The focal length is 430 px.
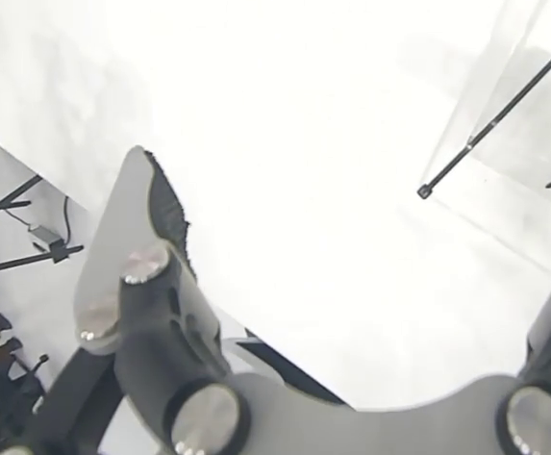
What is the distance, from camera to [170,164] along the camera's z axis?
385 mm

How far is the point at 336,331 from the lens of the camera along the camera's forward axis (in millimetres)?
319

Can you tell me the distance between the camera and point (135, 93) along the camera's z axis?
375 mm

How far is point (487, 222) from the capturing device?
0.193 m

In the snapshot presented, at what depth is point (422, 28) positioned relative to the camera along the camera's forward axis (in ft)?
0.557

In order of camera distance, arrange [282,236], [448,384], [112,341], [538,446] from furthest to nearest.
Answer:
[282,236] > [448,384] > [112,341] > [538,446]

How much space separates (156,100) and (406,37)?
0.761 ft

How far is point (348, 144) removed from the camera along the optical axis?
0.774 ft

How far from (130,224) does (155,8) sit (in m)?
0.251

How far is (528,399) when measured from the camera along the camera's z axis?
5.9 cm

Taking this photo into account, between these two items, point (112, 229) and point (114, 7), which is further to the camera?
point (114, 7)

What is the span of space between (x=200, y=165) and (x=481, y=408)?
31.2 cm

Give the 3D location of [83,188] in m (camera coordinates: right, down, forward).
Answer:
(-0.187, -0.050, 0.528)

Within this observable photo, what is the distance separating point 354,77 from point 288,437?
179 mm

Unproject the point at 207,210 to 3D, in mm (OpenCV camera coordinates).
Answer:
(-49, -17, 374)

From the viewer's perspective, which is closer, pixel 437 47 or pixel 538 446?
pixel 538 446

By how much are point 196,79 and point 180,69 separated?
0.018 m

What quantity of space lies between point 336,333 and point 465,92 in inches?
7.90

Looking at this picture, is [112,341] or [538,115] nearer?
[112,341]

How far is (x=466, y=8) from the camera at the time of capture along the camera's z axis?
0.151 meters

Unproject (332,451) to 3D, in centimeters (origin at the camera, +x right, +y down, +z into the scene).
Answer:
(0.9, 2.9, 6.7)

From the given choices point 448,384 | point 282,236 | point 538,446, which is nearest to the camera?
point 538,446

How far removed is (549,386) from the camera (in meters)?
0.062
